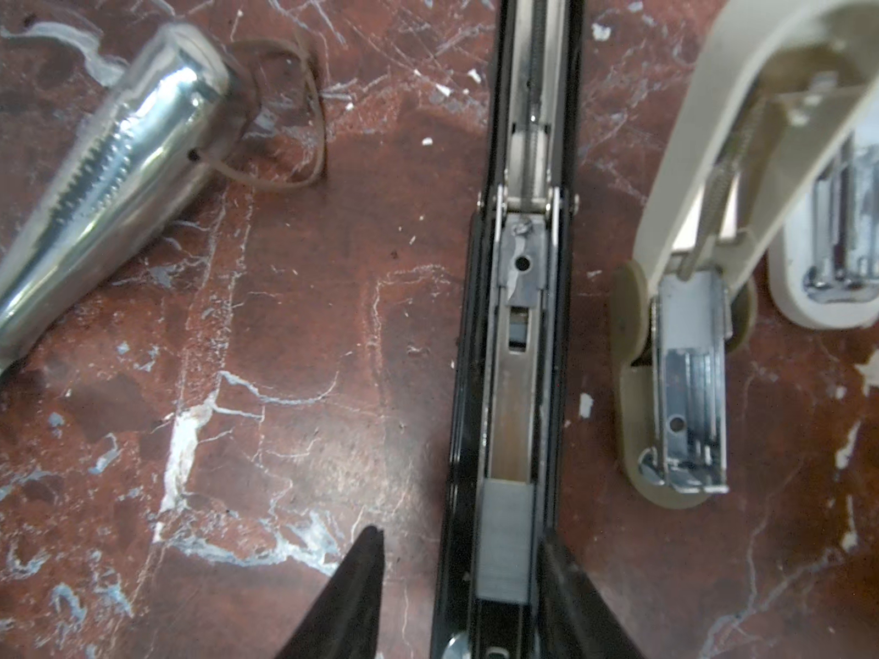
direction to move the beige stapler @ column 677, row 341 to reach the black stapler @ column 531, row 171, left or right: left
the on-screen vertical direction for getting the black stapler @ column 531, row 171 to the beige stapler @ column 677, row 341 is down
